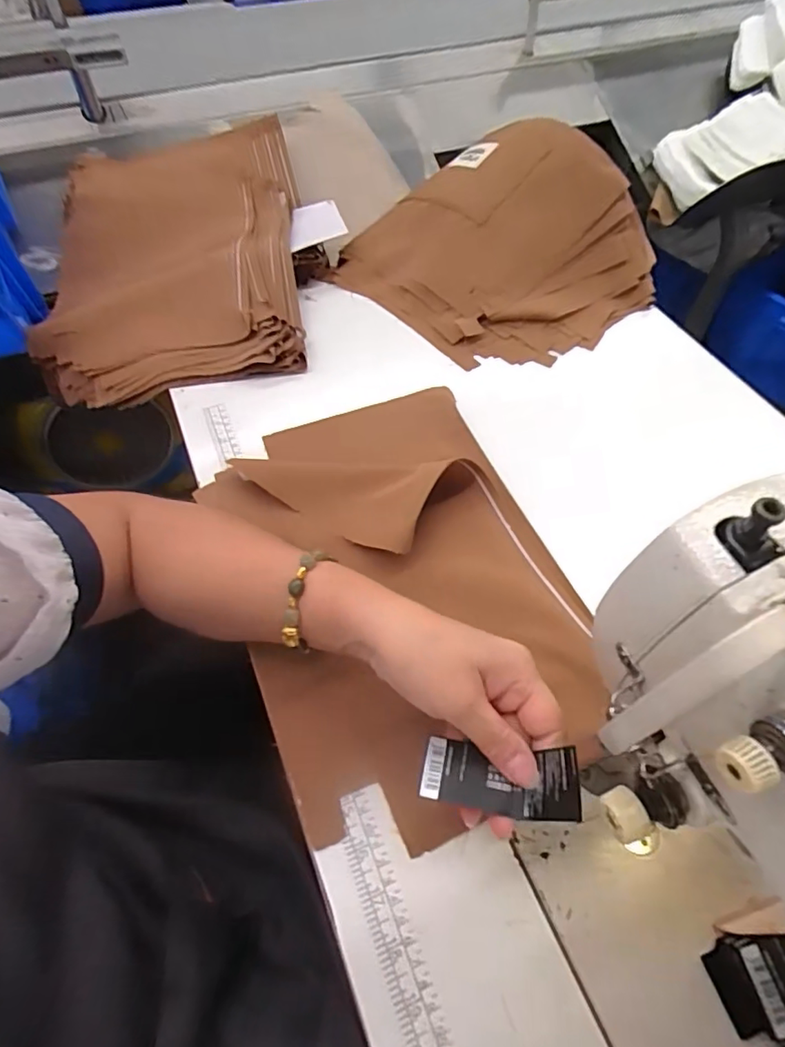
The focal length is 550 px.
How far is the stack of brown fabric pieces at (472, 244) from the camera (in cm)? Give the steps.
Edges: (417, 334), (623, 173)
True size ≈ 29.9 cm
Size in the image = sqrt((623 - 417)^2 + (334 - 173)^2) = 261 px
Depth = focal length * true size / size in the image = 550 * 29.9 / 261 = 63.0 cm
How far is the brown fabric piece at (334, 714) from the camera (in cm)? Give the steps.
Edges: (325, 419), (458, 836)
True size ≈ 33.8 cm
Size in the image = sqrt((458 - 325)^2 + (836 - 419)^2) = 438 px
Depth = focal length * true size / size in the image = 550 * 33.8 / 438 = 42.4 cm
